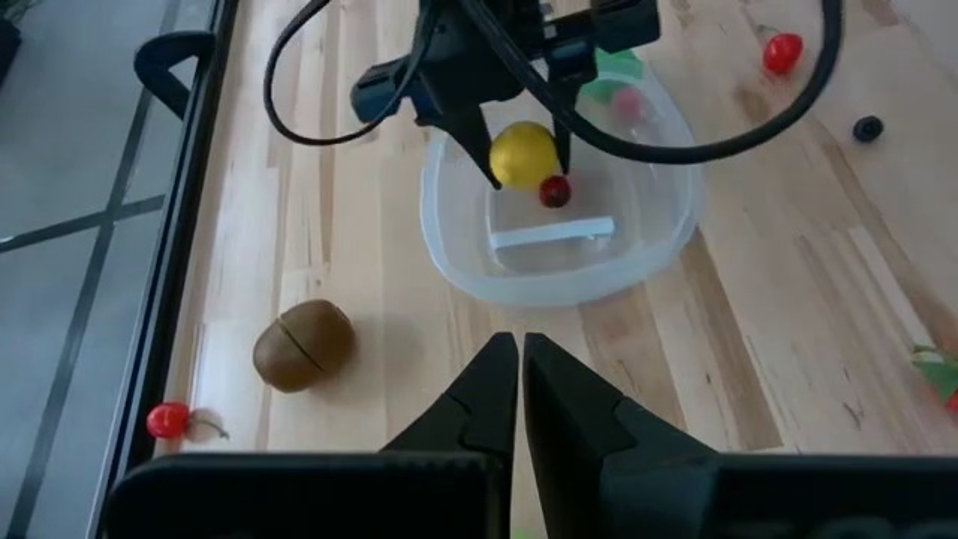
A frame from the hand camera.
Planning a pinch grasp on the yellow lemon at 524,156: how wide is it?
approx. 4.7 centimetres
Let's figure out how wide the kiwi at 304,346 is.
approx. 6.3 centimetres
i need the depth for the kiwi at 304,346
approx. 29.9 centimetres
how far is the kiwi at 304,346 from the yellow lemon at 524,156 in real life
approx. 18.5 centimetres
